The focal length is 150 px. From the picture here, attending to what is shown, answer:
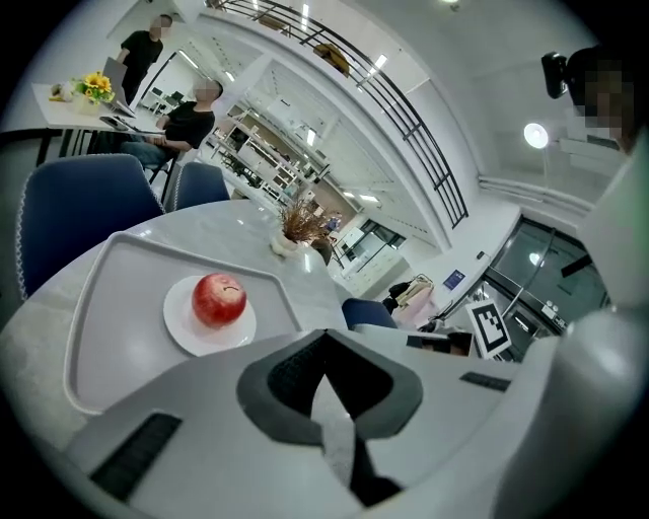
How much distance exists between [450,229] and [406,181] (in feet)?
5.92

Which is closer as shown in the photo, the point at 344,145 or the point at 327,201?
the point at 344,145

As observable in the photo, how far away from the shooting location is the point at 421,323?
242.8 centimetres

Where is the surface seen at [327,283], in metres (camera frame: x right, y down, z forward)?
(0.019, 0.129, 0.766)

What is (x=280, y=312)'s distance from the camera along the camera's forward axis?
0.35 m

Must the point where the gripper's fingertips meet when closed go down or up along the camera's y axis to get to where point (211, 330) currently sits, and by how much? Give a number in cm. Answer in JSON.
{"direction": "down", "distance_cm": 6.3}

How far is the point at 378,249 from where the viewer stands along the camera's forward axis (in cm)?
467.0

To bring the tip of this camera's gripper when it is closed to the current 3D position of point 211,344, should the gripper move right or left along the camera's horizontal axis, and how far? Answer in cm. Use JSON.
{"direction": "left", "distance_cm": 17.7}

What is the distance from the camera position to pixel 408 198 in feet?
9.04

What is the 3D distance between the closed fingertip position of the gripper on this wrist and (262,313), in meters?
0.25

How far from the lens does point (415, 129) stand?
2167mm

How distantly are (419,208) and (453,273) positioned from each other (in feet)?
5.39

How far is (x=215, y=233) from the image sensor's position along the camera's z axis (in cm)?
39.8

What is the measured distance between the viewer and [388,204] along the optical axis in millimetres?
4330

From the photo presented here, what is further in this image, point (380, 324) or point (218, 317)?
point (380, 324)

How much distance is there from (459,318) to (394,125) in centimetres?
402.9

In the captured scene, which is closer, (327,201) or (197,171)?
(197,171)

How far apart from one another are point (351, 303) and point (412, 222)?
161.72 inches

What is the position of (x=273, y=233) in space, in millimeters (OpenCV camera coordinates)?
(-249, -121, 739)

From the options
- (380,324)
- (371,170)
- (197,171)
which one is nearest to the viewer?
(197,171)

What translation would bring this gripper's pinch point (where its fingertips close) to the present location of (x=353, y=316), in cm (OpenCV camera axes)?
(18.0, 31.6, 80.5)

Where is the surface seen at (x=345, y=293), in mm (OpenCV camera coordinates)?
(558, 906, 3820)

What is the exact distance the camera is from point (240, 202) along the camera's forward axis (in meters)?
0.74

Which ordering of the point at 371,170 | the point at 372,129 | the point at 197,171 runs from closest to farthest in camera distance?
the point at 197,171
the point at 372,129
the point at 371,170

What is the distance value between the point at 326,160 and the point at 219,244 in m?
2.47

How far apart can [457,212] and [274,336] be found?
4696 mm

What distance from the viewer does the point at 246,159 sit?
2017 mm
